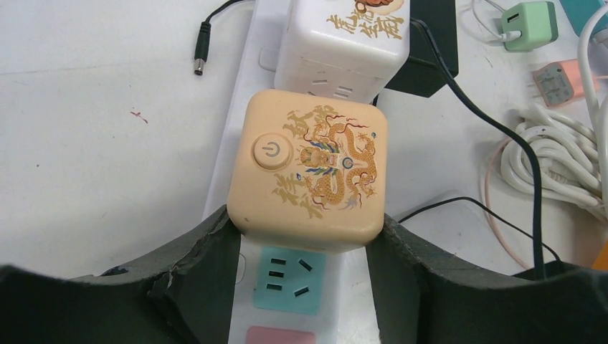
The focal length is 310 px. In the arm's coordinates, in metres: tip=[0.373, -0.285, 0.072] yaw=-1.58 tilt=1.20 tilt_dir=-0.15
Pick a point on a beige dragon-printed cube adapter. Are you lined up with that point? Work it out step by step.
Beige dragon-printed cube adapter: pixel (312, 168)
Spot straight below the gripper: (305, 212)
Gap right in the image ≈ -0.011 m, ignoring height (the point only appears right of the landing spot because of the viewpoint)
Gap up in the image ≈ 0.009 m
Image right, in the arm's axes = (cos(yaw), sin(yaw)) = (cos(-1.58), sin(-1.58)) = (-0.009, -1.000)
Image up, in the arm's axes = (-sin(yaw), cos(yaw)) = (1.000, -0.009)
Move = gap right * image right + gap up * image up = -0.011 * (-0.009, -1.000) + 0.009 * (1.000, -0.009) = (0.009, 0.011) m
Target = tip + move = (0.373, -0.285) + (0.009, 0.011) = (0.382, -0.274) m
Distance to move = sqrt(0.009^2 + 0.011^2) = 0.014 m
Lined up (within 0.02 m)? 0.014 < 0.02, so yes
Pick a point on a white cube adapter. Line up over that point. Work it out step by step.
White cube adapter: pixel (344, 43)
Spot straight below the gripper: (305, 212)
Gap right in the image ≈ 0.006 m
Gap up in the image ≈ 0.072 m
Image right, in the arm's axes = (cos(yaw), sin(yaw)) = (cos(-1.58), sin(-1.58)) = (-0.009, -1.000)
Image up, in the arm's axes = (-sin(yaw), cos(yaw)) = (1.000, -0.009)
Move = gap right * image right + gap up * image up = 0.006 * (-0.009, -1.000) + 0.072 * (1.000, -0.009) = (0.072, -0.007) m
Target = tip + move = (0.373, -0.285) + (0.072, -0.007) = (0.445, -0.292) m
Distance to move = sqrt(0.072^2 + (-0.007)^2) = 0.072 m
Lined up before the move (within 0.02 m)? 0.072 >= 0.02, so no
